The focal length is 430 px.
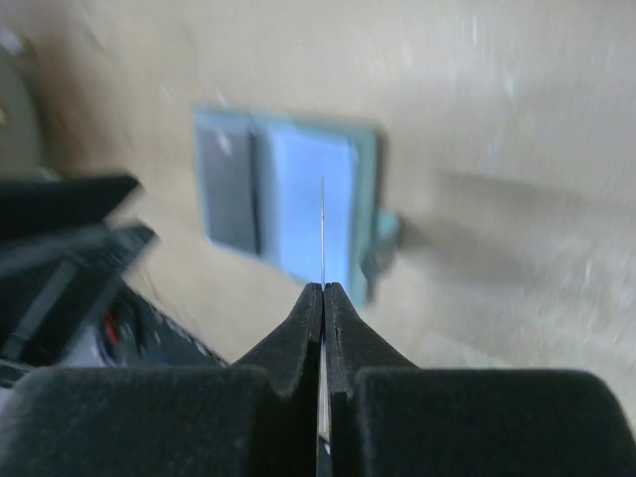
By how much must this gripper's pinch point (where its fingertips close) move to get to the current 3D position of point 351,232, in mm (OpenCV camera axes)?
(17, -21, 93)

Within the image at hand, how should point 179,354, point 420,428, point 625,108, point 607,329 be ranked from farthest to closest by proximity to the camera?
point 179,354, point 607,329, point 625,108, point 420,428

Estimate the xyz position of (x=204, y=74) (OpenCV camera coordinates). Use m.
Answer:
(-0.080, -0.115, 0.305)

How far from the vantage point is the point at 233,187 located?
29.1cm

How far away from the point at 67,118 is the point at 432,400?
1.841 feet

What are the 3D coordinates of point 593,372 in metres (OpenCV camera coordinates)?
(0.120, 0.058, 0.182)

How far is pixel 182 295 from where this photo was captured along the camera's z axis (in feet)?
1.37

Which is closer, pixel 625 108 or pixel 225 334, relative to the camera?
pixel 625 108

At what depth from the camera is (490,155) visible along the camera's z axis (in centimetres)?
18.8

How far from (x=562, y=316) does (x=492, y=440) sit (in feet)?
0.60

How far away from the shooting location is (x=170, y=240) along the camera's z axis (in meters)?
0.40

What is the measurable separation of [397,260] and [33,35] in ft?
1.65

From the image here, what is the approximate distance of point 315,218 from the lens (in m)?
0.26

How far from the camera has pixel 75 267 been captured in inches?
7.55

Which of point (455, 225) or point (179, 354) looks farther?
point (179, 354)

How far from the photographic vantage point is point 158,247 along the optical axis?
0.42 metres

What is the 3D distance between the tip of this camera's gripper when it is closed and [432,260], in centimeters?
9.2

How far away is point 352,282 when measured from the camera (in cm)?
25.2

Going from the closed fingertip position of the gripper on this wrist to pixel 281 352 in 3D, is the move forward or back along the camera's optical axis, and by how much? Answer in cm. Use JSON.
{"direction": "back", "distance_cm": 6.4}

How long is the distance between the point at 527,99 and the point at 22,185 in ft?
0.78

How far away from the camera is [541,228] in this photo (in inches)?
7.14

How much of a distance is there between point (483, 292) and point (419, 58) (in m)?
0.12

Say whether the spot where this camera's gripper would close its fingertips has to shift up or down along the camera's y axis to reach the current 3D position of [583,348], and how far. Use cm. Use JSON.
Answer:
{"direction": "down", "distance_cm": 3.0}

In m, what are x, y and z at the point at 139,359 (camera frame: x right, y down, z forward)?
(-0.211, 0.143, 0.511)

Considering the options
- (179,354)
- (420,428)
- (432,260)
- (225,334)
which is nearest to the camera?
(420,428)

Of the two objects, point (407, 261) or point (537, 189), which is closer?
point (537, 189)

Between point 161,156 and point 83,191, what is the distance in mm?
153
